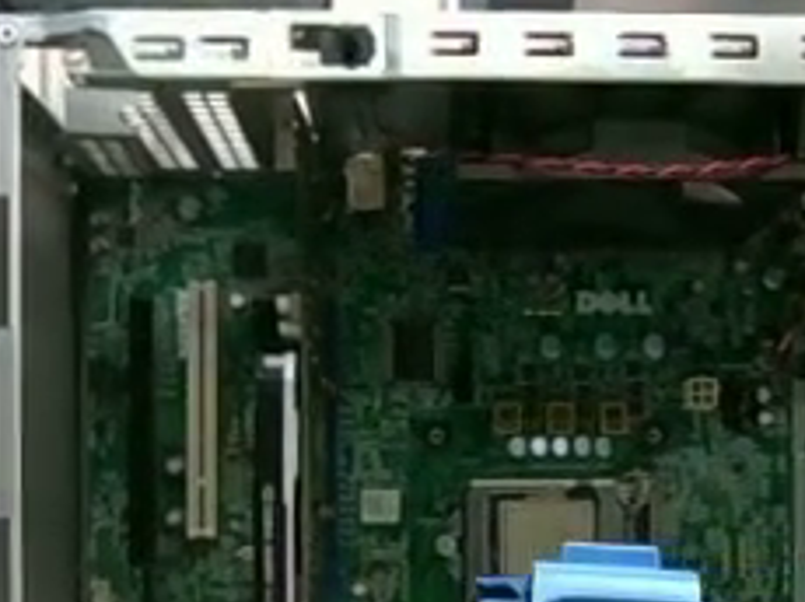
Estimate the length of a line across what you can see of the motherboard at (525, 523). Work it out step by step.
Real size ≈ 24.4 cm
Edges: (85, 523), (796, 523)
Size in pixels = 796 − 85 = 711 px
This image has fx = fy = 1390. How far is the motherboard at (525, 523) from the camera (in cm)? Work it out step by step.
Depth = focal length × real size / size in pixels = 1390 × 24.4 / 711 = 47.7 cm
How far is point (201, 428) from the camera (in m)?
0.457
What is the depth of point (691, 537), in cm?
48.2
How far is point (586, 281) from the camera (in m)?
0.480
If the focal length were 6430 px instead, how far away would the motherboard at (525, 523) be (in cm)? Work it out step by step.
Depth = focal length × real size / size in pixels = 6430 × 24.4 / 711 = 220.7 cm
